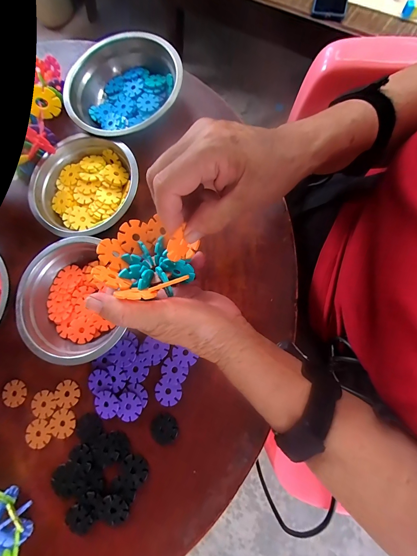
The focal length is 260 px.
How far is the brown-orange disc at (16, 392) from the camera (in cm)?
32.9
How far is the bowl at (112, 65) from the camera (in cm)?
36.1
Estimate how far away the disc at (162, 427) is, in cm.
29.8
